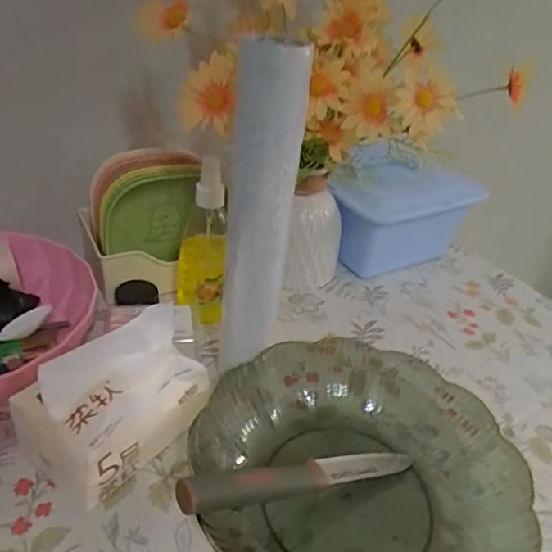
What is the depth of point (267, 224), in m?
0.378
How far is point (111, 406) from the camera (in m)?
0.349
